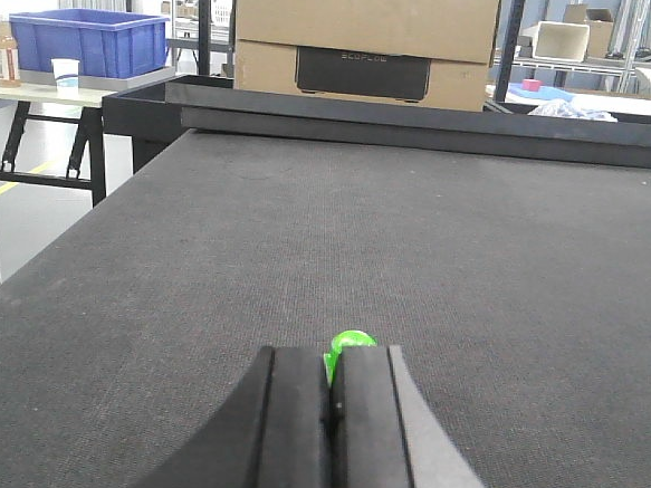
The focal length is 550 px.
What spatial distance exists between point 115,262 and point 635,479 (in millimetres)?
416

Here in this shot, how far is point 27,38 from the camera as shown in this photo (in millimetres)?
1431

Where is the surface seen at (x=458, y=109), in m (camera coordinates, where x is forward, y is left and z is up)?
(0.993, -0.240, 0.242)

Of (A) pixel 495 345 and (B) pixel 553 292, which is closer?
(A) pixel 495 345

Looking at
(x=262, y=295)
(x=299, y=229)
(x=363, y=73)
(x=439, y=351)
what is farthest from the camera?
(x=363, y=73)

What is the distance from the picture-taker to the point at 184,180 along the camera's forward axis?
0.729 metres

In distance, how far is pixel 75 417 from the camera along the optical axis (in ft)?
1.029

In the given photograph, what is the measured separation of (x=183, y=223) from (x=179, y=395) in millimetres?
284

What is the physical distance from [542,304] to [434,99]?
1.934ft

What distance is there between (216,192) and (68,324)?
0.324 metres

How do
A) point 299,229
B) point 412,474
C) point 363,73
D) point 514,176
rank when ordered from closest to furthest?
point 412,474
point 299,229
point 514,176
point 363,73

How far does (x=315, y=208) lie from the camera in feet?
2.195

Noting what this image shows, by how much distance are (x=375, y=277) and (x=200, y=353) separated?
190 mm

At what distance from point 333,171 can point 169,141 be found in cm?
66.1

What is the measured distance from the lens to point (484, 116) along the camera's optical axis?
0.971m

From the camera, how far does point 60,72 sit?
4.503ft

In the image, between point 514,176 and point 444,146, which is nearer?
point 514,176

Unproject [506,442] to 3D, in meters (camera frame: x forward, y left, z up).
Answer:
(0.323, -0.103, -0.114)

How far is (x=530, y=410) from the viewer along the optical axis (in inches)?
13.82

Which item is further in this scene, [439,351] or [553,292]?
[553,292]

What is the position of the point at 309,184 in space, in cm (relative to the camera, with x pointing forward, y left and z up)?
(75.6, 2.2, 8.2)

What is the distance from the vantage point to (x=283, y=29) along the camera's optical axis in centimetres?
94.3

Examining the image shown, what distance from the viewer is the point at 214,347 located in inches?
15.11
